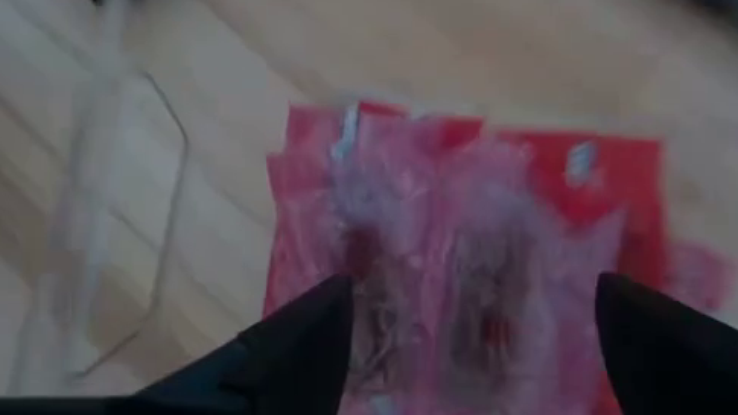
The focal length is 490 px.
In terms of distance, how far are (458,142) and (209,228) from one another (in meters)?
0.112

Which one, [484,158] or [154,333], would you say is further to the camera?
[154,333]

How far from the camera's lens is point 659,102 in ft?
0.616

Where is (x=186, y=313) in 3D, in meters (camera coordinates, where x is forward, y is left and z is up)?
(0.215, 0.076, -0.045)

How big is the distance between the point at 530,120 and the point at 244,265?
0.133 metres

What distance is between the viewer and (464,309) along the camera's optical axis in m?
0.172

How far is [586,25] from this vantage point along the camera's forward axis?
197 mm

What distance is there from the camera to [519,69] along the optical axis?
0.200 m

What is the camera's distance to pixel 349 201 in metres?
0.181

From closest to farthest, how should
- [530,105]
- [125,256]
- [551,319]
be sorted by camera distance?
1. [551,319]
2. [530,105]
3. [125,256]

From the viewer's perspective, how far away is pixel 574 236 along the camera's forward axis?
169 millimetres

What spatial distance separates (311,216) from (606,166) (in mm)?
109

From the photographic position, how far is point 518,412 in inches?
6.72

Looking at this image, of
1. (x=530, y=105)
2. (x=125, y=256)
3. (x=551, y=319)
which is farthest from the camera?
(x=125, y=256)

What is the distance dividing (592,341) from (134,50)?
229 millimetres

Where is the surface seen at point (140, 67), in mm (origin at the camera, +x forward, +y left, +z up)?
(233, 102, 63)

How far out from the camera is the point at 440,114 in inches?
8.01

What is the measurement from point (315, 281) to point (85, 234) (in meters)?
0.115

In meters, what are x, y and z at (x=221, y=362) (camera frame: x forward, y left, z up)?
(0.070, 0.020, -0.021)

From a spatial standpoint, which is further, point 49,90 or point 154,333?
point 49,90

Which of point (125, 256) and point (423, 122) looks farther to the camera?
point (125, 256)

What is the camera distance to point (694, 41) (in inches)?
7.39

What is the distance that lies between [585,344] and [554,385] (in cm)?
1.8
